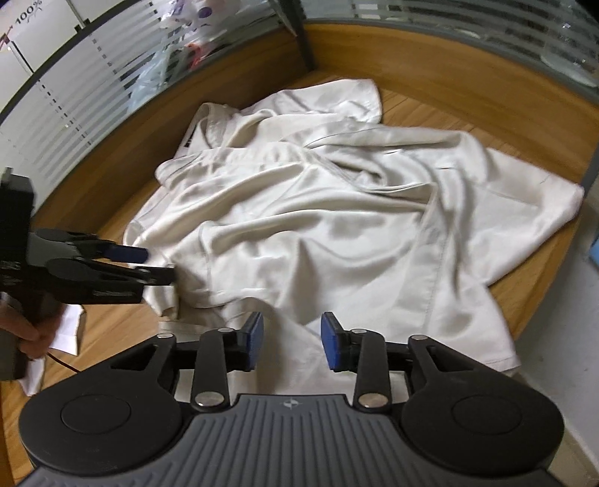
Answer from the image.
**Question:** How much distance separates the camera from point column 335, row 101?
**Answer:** 42.3 centimeters

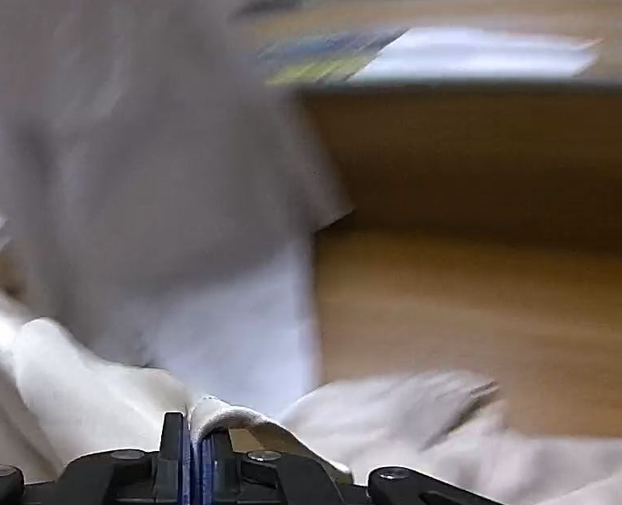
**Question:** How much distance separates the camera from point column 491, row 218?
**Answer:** 42.7 centimeters

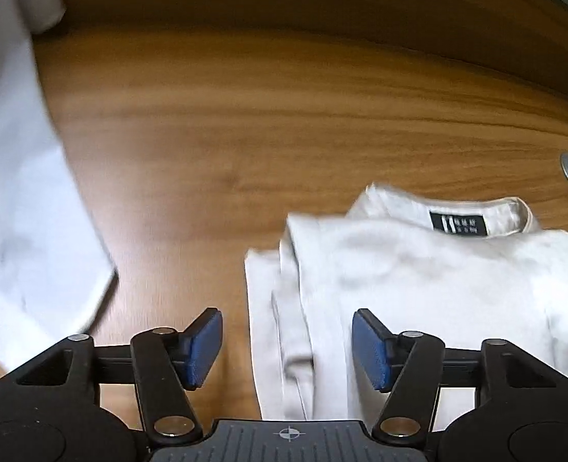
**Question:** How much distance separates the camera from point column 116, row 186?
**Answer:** 20.9 centimeters

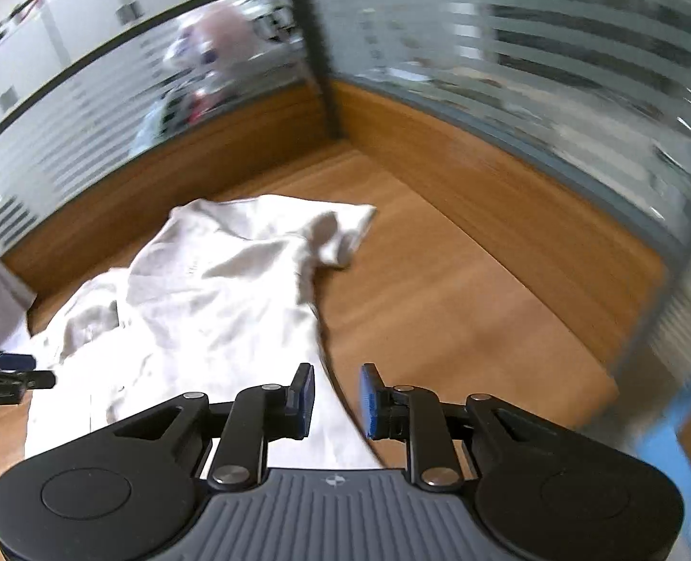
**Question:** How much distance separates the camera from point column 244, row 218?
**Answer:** 51.9 centimeters

